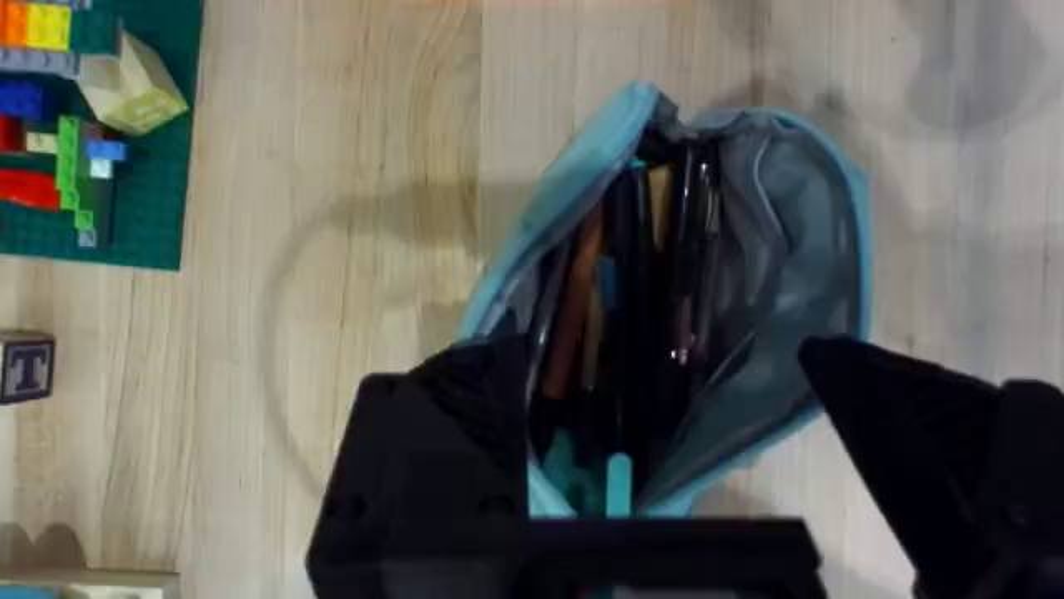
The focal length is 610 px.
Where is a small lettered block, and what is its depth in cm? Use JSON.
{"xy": [25, 366], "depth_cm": 28.3}
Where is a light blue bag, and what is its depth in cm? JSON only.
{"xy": [790, 210], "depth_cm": 22.7}
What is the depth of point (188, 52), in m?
0.295
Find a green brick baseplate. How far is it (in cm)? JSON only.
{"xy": [150, 213], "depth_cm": 29.6}
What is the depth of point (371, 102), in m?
0.295
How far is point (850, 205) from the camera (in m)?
0.192
